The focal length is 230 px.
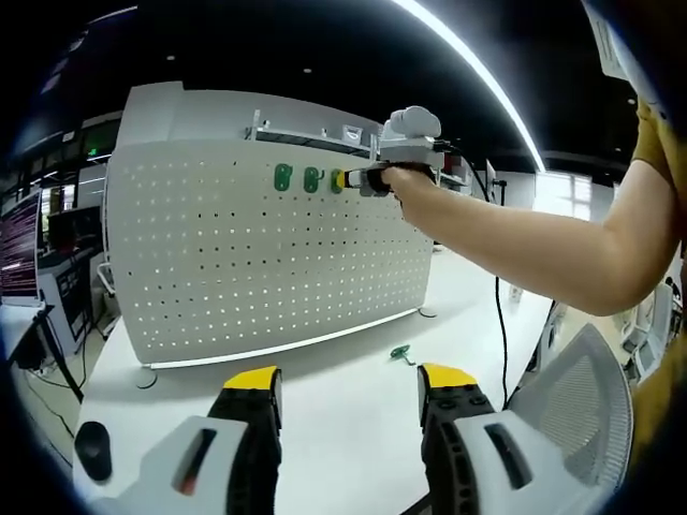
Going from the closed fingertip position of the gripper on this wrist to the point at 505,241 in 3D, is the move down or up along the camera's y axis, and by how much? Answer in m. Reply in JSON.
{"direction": "up", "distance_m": 0.069}

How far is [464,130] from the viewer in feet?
10.72

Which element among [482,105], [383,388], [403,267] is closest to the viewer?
[383,388]

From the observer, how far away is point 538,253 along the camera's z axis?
150 mm

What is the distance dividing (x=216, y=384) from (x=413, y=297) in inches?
20.34

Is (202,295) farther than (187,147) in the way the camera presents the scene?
Yes

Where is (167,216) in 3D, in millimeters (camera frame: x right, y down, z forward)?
(-259, -66, 246)

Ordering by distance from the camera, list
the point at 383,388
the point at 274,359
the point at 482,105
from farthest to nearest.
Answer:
the point at 482,105 → the point at 274,359 → the point at 383,388

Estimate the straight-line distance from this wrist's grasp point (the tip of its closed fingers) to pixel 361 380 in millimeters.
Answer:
263

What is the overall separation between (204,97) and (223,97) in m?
0.27

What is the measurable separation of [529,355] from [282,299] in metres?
0.56

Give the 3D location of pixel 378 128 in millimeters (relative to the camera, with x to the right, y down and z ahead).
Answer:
(525, -2302, 3393)

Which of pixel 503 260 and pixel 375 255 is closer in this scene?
pixel 503 260

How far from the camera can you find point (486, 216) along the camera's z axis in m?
0.18

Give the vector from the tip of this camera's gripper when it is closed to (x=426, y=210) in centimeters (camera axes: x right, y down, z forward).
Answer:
(8.6, -10.5, 10.1)

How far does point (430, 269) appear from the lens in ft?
3.56

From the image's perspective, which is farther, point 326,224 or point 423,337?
point 423,337

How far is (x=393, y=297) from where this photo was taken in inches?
21.72

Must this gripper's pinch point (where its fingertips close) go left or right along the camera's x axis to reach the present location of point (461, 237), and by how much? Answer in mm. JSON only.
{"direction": "right", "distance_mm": 114}

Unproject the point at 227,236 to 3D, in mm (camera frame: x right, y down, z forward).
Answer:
(-182, -39, 307)

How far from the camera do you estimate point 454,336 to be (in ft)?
1.59

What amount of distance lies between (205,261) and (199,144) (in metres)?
0.18

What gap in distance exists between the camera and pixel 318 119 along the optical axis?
2788 mm

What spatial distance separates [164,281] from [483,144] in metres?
5.17

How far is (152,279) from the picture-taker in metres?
0.25

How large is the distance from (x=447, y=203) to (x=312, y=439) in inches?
12.50

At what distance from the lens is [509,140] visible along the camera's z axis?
10.211 feet
